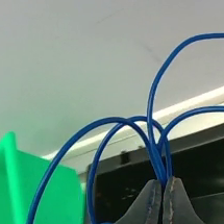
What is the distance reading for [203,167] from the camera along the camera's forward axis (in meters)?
0.239

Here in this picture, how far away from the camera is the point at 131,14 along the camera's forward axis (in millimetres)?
254

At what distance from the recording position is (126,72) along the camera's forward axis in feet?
1.020

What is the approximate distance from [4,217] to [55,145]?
0.085 meters

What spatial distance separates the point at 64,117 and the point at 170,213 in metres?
0.280

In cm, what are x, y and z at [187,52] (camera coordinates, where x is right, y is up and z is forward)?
(5.3, 4.2, 28.7)

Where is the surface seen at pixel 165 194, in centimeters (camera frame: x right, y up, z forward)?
(1.6, -2.5, 12.5)

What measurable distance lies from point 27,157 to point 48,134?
0.201ft

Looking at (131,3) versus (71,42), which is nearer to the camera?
(131,3)

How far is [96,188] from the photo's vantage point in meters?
0.263

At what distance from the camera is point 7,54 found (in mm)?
297

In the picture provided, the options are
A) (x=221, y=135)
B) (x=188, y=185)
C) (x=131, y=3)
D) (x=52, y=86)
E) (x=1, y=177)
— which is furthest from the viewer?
(x=1, y=177)

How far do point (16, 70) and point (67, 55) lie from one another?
0.141 feet

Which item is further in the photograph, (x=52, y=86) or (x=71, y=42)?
(x=52, y=86)

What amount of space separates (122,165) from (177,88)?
0.103 m

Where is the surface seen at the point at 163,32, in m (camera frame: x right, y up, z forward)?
(0.033, 0.051, 0.268)

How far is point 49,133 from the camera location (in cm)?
41.0

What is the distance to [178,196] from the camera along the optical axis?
12.0cm

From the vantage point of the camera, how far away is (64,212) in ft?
1.114

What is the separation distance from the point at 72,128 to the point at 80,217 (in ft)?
0.282

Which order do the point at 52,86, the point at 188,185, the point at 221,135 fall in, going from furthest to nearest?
the point at 52,86, the point at 188,185, the point at 221,135

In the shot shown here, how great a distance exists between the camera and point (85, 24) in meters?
0.265
